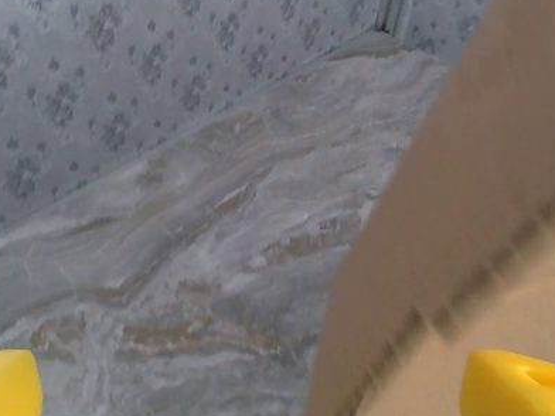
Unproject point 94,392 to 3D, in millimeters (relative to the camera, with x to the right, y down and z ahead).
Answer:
(-147, 147, 443)

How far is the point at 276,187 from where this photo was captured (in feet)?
2.06

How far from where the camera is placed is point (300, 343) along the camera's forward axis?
1.627ft

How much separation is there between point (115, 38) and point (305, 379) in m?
0.37

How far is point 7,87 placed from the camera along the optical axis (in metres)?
0.48

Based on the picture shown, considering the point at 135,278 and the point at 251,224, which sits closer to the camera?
the point at 135,278

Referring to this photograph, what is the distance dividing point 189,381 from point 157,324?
60 millimetres

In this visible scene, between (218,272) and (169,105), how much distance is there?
0.23 meters

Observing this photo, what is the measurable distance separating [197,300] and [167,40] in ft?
0.94

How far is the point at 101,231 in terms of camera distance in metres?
0.56

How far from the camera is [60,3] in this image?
1.549 feet

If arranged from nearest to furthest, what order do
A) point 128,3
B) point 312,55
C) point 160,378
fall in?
point 160,378
point 128,3
point 312,55

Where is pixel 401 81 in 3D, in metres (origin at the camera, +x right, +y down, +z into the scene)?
(0.178, -0.184, 0.806)

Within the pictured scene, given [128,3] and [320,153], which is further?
[320,153]

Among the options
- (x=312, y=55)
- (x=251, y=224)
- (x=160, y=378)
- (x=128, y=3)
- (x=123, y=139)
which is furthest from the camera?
(x=312, y=55)

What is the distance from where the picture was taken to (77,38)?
1.658ft

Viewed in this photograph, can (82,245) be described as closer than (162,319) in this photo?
No

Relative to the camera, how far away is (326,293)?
0.54m

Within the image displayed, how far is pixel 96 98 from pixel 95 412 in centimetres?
30.7

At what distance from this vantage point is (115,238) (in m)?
0.55

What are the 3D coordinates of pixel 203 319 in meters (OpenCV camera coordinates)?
(-0.067, 0.099, 0.501)

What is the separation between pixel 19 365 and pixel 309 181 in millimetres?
563

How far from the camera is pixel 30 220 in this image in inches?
21.92
